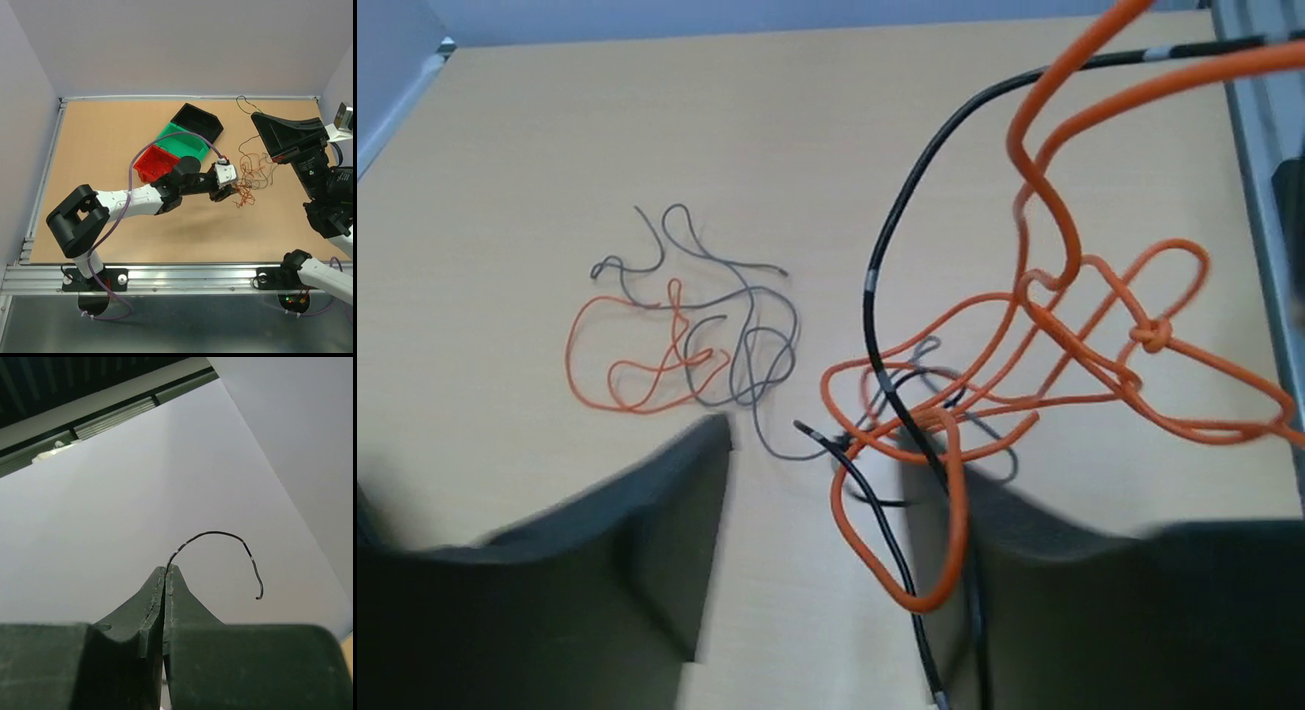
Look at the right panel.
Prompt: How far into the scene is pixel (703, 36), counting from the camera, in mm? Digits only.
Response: 538

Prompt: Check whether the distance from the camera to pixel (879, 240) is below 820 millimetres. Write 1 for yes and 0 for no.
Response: 1

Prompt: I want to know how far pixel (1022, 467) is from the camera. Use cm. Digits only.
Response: 30.0

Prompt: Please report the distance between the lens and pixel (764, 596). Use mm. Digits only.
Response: 290

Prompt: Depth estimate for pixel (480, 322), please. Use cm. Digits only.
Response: 40.8

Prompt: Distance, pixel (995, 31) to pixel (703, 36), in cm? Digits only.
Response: 26.6

